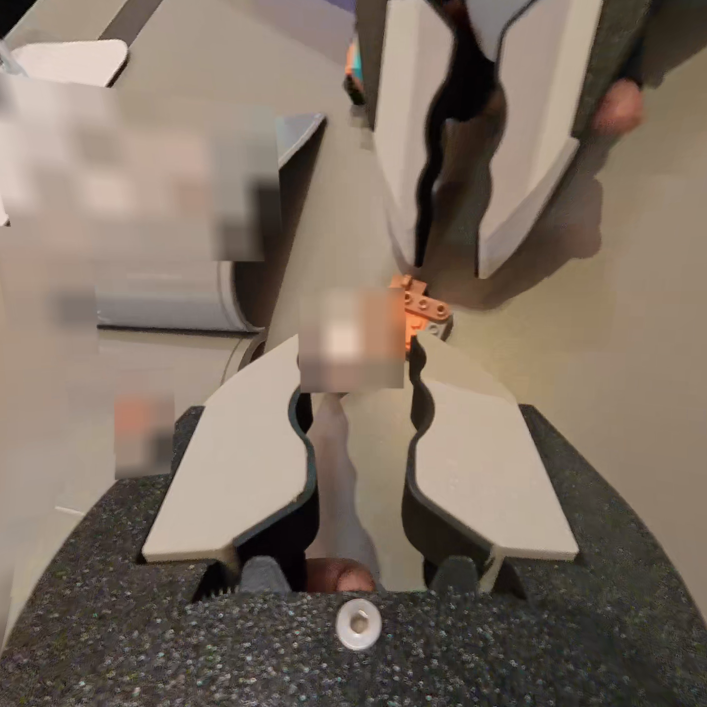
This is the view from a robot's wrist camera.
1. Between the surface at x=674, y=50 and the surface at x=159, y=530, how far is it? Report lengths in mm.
307
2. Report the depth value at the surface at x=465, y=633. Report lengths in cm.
4.7
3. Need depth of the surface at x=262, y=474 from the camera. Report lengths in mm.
75
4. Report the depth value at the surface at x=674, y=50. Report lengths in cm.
20.0
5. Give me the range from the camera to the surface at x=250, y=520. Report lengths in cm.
6.6
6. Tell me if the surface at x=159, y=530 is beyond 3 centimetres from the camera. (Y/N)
Y
